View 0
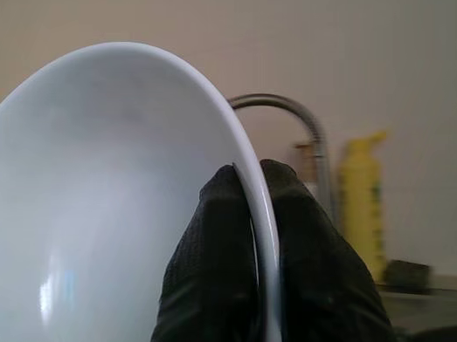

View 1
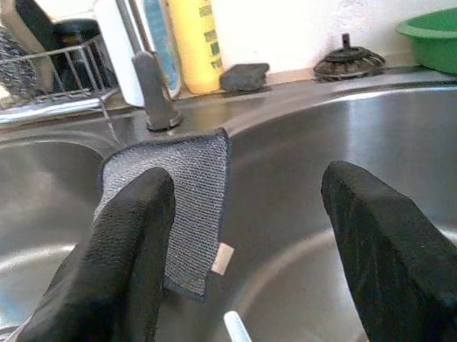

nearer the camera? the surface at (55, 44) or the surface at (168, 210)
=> Should be the surface at (168, 210).
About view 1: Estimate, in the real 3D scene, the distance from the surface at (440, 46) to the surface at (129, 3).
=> It's about 28.4 centimeters.
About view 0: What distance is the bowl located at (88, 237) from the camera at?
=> That's 14.7 centimeters.
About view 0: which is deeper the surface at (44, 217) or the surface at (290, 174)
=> The surface at (44, 217) is the more distant one.
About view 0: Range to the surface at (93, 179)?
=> Close to 14.6 centimeters.
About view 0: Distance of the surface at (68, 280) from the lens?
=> Depth: 14.6 centimeters.
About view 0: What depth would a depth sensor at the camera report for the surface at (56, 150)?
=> Approximately 14.1 centimeters.
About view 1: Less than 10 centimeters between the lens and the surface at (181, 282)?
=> nope
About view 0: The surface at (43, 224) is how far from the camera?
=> About 14.8 centimeters from the camera.
